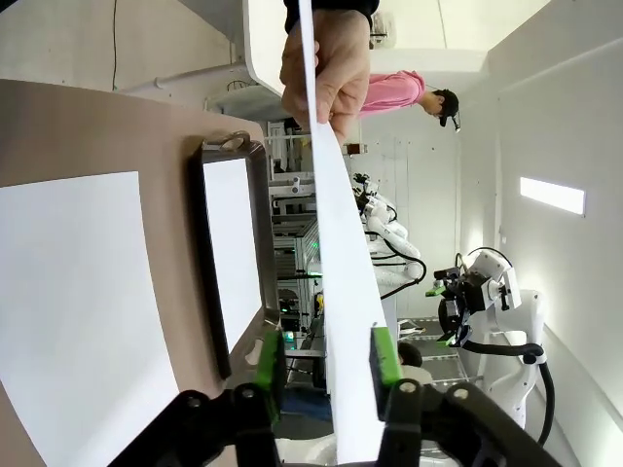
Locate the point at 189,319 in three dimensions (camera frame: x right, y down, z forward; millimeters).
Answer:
(-157, 108, 435)

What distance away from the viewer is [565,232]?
2.21 meters

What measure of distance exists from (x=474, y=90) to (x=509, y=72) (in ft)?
3.48

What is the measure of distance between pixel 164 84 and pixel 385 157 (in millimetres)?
4347

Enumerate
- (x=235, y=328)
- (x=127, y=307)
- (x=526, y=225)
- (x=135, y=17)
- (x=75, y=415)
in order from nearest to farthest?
(x=75, y=415) < (x=127, y=307) < (x=235, y=328) < (x=135, y=17) < (x=526, y=225)

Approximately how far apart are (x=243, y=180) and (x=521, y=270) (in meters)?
3.28

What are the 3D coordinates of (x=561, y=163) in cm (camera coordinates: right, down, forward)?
(193.4, -55.9, 217.2)

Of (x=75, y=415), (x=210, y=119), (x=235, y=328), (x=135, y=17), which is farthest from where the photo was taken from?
(x=135, y=17)

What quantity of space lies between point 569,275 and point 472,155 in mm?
2454

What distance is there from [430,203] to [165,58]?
4307mm

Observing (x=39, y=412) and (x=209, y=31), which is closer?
(x=39, y=412)

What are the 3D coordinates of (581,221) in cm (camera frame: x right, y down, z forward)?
(193.4, -11.0, 196.5)

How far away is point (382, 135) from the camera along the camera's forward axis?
5.00 m

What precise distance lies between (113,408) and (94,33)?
4.869ft

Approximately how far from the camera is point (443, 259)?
5.17 meters

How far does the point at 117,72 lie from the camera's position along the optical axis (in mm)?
1298

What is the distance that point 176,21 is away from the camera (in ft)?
5.72

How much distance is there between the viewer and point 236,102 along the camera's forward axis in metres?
2.30

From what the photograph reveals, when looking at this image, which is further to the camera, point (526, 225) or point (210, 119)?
point (526, 225)

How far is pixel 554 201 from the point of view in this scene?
7.596 ft

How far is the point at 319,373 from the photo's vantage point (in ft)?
8.36

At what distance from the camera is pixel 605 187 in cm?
163.8

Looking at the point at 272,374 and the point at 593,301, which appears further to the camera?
the point at 593,301
